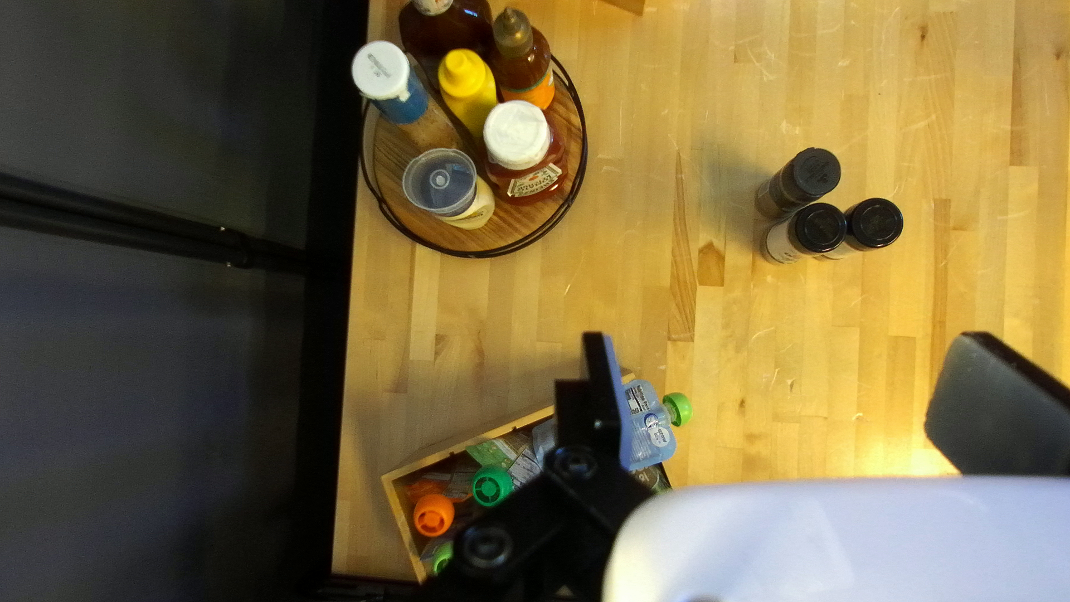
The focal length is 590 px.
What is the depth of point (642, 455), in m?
0.515
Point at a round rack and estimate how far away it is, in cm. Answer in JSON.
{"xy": [518, 224], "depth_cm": 62.4}
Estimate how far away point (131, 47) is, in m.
0.555
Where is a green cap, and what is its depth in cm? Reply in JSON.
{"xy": [492, 481], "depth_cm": 48.9}
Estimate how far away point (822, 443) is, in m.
0.612
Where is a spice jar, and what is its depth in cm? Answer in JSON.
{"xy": [808, 233], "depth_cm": 51.7}
